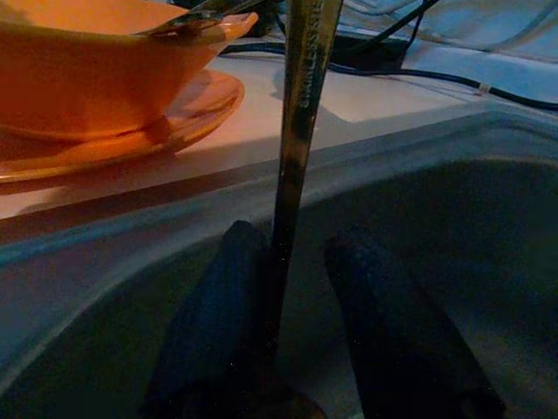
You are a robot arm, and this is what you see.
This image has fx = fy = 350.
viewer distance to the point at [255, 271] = 7.6 cm
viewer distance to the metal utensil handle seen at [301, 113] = 7.5 cm
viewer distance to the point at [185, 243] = 13.1 cm
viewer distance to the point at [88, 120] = 16.2 cm
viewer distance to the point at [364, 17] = 45.7 cm
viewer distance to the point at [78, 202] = 13.5 cm
